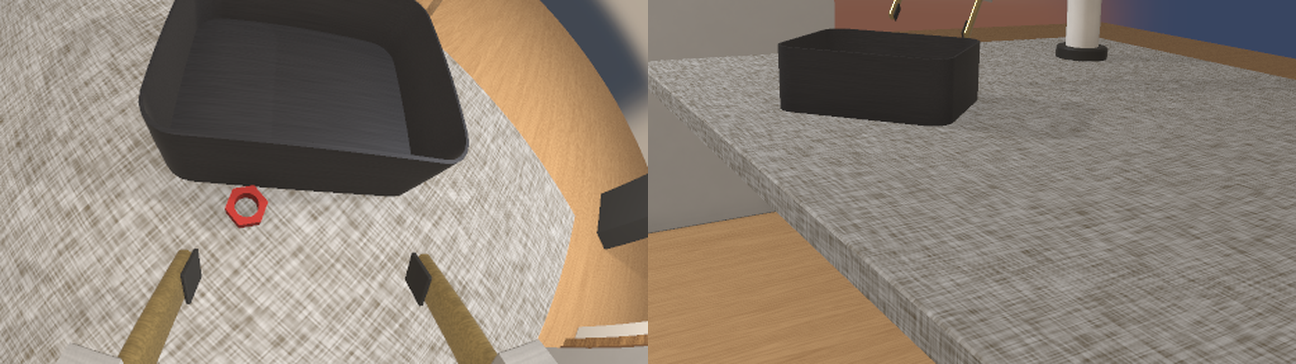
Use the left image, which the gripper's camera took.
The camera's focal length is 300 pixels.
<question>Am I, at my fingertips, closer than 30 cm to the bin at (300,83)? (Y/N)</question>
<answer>Y</answer>
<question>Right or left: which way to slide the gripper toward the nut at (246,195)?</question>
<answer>left</answer>
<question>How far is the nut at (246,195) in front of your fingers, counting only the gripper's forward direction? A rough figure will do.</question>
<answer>0.08 m</answer>
